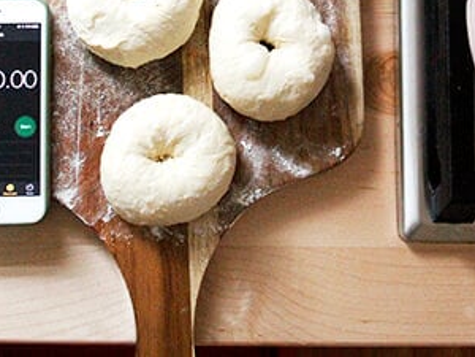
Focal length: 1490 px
Q: How far does the camera sit from the point at <15, 161> (cm)? A rough figure will do.
A: around 93 centimeters
Q: What's the depth of the raw bagel dough at <167, 161> in this frame (cm)? A rough figure will do.
A: around 93 centimeters
Q: Estimate how far the point at <257, 240> lies from the raw bagel dough at <167, 161> in the physical scene. Measure in cm. A rough figure will do.
A: around 8 centimeters
